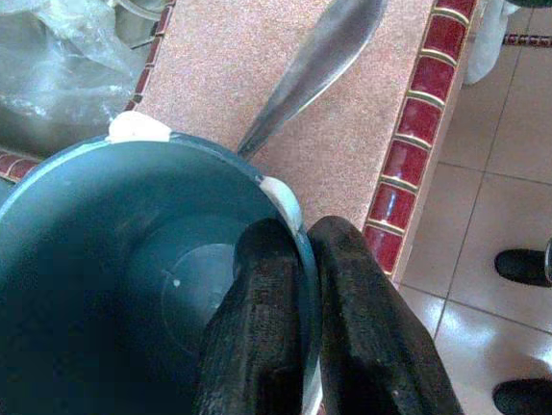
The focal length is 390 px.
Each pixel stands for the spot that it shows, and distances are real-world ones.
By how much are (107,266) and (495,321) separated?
30.32 inches

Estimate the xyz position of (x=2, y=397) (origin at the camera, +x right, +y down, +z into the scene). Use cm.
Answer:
(-4.8, 3.3, 6.7)

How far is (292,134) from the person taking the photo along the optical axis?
18.2cm

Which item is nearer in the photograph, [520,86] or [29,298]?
[29,298]

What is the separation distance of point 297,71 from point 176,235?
0.06 metres

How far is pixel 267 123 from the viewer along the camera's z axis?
0.13 metres

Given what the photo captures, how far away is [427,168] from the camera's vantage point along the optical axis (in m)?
0.17

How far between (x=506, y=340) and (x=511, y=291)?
88 millimetres

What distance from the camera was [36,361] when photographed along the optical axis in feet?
0.26

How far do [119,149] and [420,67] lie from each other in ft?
0.45

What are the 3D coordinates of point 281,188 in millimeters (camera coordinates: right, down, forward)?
(1, -4, 76)

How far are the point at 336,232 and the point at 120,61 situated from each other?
42.9cm

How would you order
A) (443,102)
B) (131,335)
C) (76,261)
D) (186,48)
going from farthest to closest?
(186,48)
(443,102)
(131,335)
(76,261)

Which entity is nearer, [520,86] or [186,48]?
[186,48]

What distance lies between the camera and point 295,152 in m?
0.18

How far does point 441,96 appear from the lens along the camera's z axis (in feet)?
0.54

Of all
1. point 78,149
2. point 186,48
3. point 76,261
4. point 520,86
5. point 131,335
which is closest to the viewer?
point 78,149

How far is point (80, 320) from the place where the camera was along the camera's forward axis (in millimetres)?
99

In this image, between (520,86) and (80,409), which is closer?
(80,409)

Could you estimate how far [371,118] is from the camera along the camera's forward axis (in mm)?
168

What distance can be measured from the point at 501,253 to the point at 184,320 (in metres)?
0.74

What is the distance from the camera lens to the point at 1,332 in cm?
7.4

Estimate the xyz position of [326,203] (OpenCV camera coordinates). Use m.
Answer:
(0.022, -0.002, 0.170)
